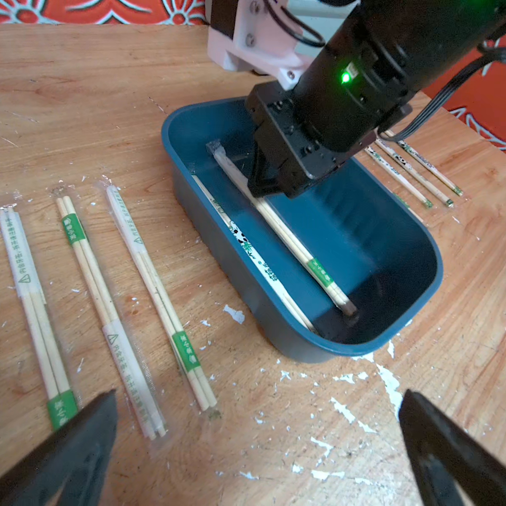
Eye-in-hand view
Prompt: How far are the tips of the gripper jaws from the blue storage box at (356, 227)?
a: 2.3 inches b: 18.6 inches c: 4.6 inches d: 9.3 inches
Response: d: 9.3 inches

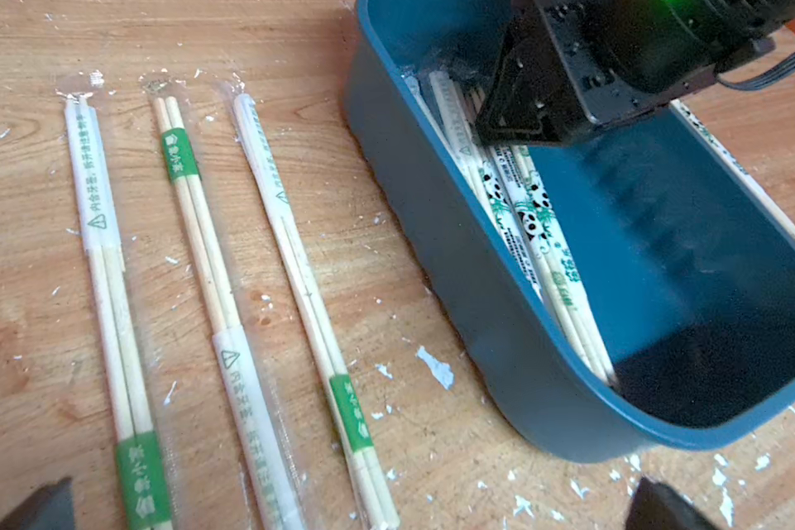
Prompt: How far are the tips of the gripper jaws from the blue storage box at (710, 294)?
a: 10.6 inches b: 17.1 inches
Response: a: 10.6 inches

